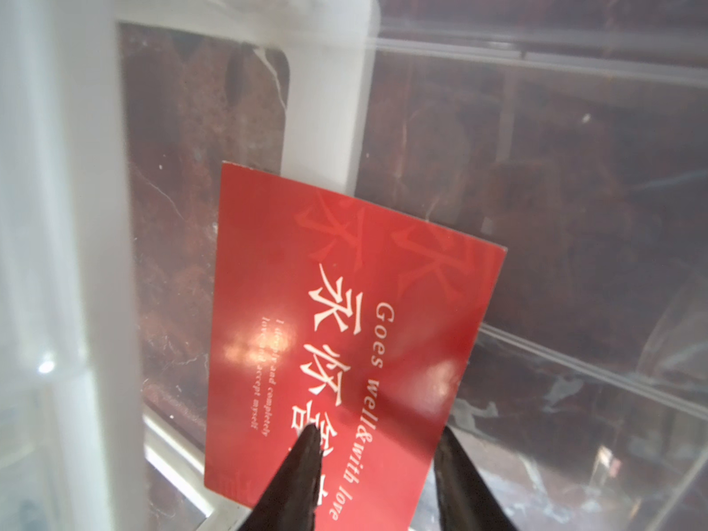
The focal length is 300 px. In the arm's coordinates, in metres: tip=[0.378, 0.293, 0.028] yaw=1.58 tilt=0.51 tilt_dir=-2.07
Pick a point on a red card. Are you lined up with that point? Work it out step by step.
Red card: at (350, 330)
Going straight down, the gripper lands at: (384, 422)
Offset right in the picture ≈ -0.012 m
Offset up in the picture ≈ 0.029 m
Picture right, in the arm's axes = (cos(yaw), sin(yaw)) = (cos(1.58), sin(1.58)) = (-0.009, 1.000)
Picture up, in the arm's axes = (-sin(yaw), cos(yaw)) = (-1.000, -0.009)
Move = offset right × picture right + offset up × picture up = -0.012 × (-0.009, 1.000) + 0.029 × (-1.000, -0.009) = (-0.029, -0.012) m
Goal = tip + move = (0.378, 0.293) + (-0.029, -0.012) = (0.349, 0.281) m
Length of the move = √((-0.029)² + (-0.012)²) = 0.031 m
Lined up (within 0.02 m)? 0.031 ≥ 0.02, so no
